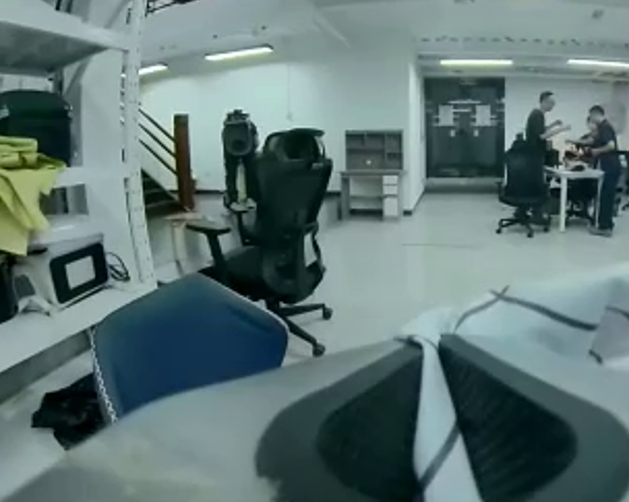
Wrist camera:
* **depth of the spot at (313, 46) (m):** 4.29
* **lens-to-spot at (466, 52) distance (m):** 3.96
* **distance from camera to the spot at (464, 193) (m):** 5.03
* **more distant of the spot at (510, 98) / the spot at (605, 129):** spot at (510, 98)
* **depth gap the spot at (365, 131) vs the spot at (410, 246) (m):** 1.02
